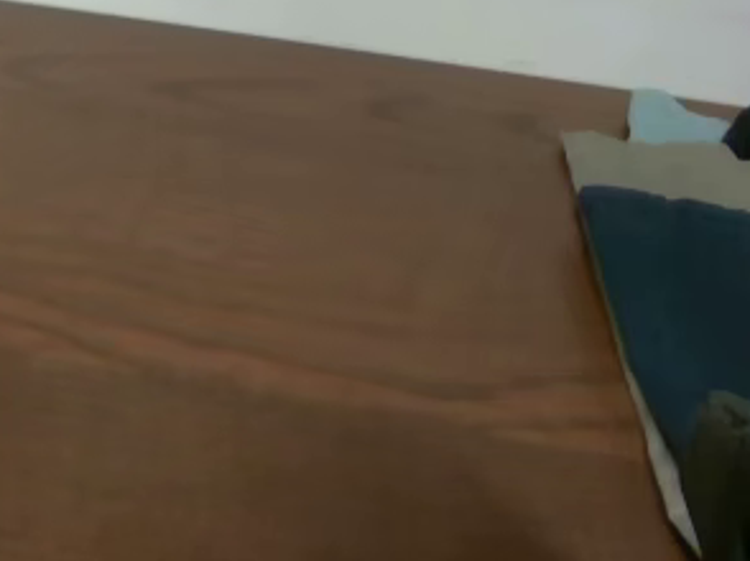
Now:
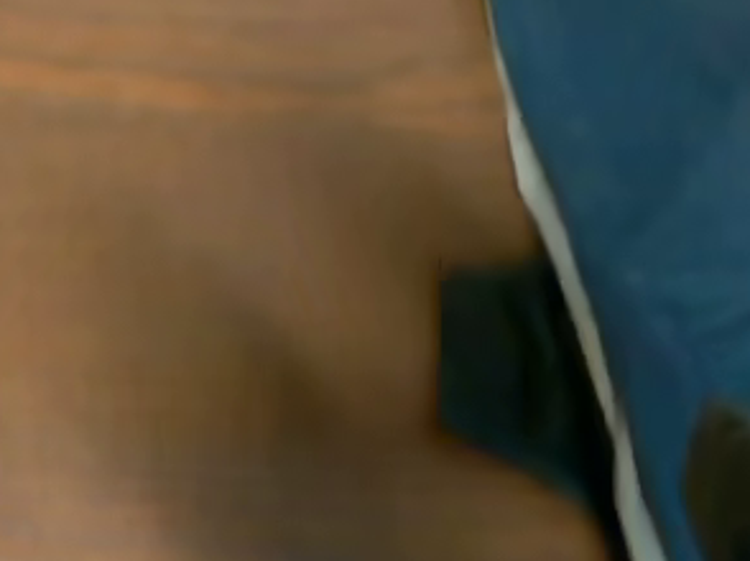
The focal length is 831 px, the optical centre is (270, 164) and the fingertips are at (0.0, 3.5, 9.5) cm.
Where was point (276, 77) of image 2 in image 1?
[399, 378]
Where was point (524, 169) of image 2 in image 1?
[672, 496]
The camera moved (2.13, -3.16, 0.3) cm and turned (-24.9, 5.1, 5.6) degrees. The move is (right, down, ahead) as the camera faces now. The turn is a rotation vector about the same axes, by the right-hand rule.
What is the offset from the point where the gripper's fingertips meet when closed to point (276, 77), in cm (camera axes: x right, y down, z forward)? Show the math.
In image 1: (399, 378)
Lens distortion: small
Without the rotation = (399, 378) rotated by (24.9, -5.1, -5.6) degrees = (324, 1)
Disparity in y = 1 - 77 = -76 px
Pixels from centre = 1 - 164 = -163 px
Depth = (focal length * move down - pixels from centre * move ahead) / disparity = (831 * (-3.16) - (-163) * 0.3) / (-76) = (-2625.96 - (-48.9)) / (-76) = -2577.06 / (-76) = 33.9 cm
Right of the camera = (x - centre x) * depth / focal length = (276 - 270) * 33.9 / 831 = 0.2 cm
Down from the camera = (y - centre y) * depth / focal length = (77 - 164) * 33.9 / 831 = -3.5 cm
From the fingertips = (right, down, depth) - fingertips = (0.2, -3.5, 33.9) - (0.0, 3.5, 9.5) = (0.2, -7.0, 24.4) cm
Between the fingers? no
